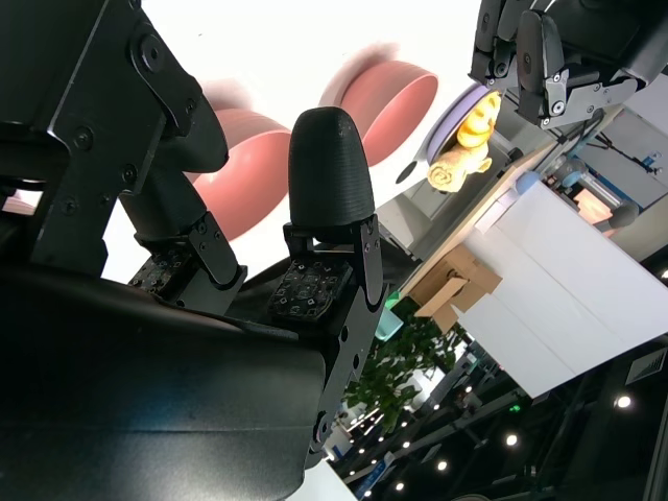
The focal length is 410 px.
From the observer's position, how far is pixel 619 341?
6.559 ft

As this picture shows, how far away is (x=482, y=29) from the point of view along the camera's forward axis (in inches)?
9.64

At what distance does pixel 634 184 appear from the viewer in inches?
131.35

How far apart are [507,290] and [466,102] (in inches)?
69.19

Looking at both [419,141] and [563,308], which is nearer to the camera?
[419,141]

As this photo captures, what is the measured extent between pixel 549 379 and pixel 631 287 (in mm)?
635

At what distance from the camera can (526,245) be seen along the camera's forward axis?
6.934 feet

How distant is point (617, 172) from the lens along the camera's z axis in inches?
133.01

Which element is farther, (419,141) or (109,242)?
(419,141)

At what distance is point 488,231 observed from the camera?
2.188m

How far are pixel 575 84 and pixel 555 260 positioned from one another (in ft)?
6.766

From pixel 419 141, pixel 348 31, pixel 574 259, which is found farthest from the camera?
pixel 574 259

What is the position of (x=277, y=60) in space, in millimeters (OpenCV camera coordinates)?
(-45, -147, 311)

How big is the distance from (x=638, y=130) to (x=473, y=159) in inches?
133.35

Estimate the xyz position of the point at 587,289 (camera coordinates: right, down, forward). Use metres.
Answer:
(1.240, 0.180, 2.022)

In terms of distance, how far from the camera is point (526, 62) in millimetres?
234

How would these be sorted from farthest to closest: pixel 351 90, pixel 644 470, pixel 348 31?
pixel 644 470, pixel 351 90, pixel 348 31

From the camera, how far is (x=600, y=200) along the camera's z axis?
269.3 centimetres

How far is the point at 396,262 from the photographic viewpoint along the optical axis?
1.238m

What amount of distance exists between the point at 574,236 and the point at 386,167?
1718 mm

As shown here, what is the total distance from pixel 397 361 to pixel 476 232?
80.81 inches

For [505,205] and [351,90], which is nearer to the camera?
[351,90]

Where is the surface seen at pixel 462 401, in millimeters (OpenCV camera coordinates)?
(1499, 1759, 4871)
